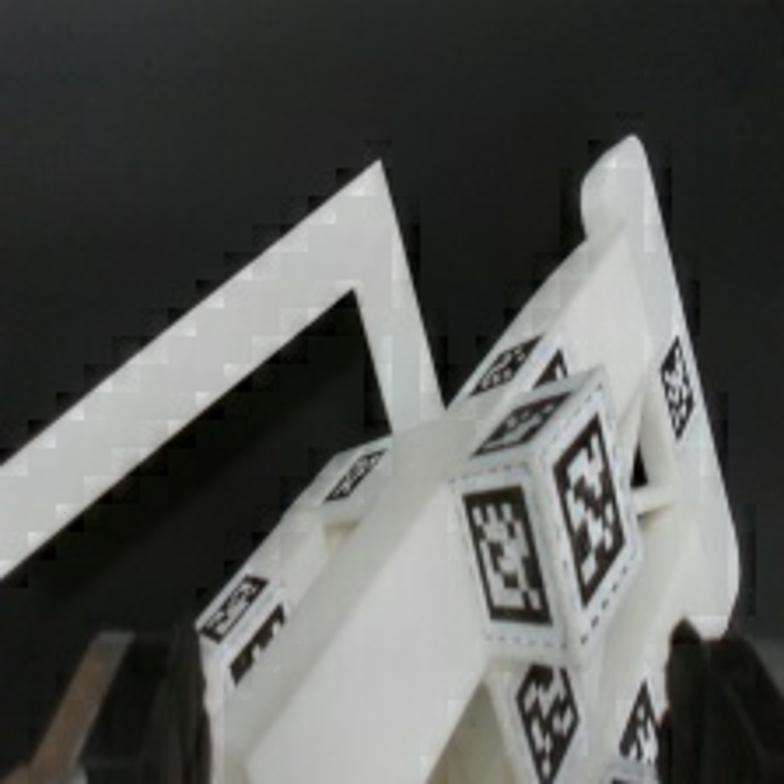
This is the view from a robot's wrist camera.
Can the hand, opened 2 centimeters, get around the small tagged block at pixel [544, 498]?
Nope
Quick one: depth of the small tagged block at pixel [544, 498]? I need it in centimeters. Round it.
13 centimeters
